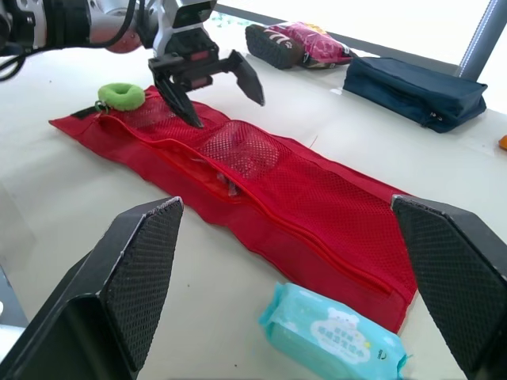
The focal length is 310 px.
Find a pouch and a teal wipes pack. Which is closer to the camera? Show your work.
Pouch: at (439, 100), depth ≈ 50.1 cm
Teal wipes pack: at (312, 328), depth ≈ 21.0 cm
Compare the depths: 21.0 < 50.1
Closer: teal wipes pack
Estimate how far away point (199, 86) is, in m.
0.378
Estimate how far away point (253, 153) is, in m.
0.387
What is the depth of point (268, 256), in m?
0.279
